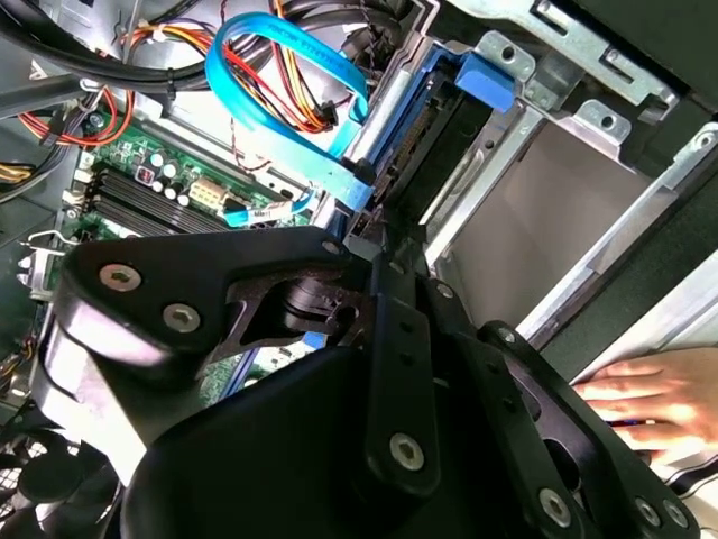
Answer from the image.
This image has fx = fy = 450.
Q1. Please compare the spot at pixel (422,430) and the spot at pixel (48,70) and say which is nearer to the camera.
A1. the spot at pixel (422,430)

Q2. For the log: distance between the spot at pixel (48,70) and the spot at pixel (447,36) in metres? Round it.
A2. 0.21 m

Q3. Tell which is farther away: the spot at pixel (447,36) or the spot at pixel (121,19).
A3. the spot at pixel (121,19)

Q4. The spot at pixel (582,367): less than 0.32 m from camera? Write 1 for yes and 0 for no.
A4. 1

